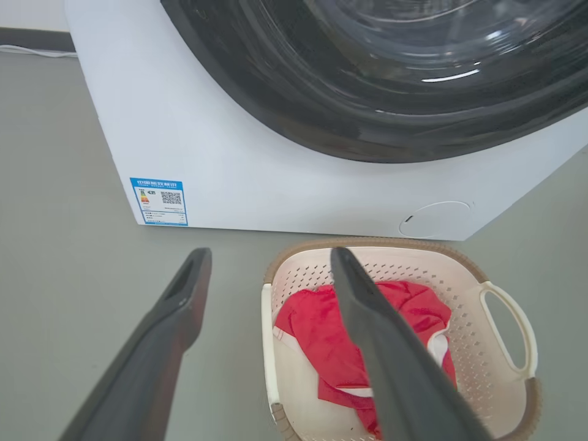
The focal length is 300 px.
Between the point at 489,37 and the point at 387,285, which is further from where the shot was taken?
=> point at 387,285
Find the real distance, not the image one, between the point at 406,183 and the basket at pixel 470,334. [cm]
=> 22.9
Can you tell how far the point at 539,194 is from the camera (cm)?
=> 80.0
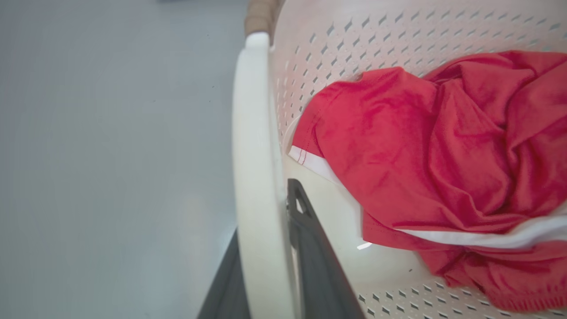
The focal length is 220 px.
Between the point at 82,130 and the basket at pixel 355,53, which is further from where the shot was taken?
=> point at 82,130
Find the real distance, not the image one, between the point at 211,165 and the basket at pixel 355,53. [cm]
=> 31.0
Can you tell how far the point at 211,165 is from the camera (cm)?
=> 40.5
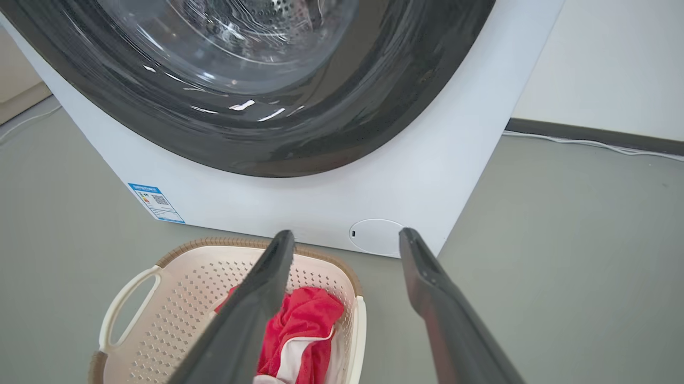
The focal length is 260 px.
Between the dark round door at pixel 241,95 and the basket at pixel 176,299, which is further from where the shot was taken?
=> basket
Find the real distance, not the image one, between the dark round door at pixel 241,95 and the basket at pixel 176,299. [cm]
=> 28.3
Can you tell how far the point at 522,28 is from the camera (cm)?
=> 23.1
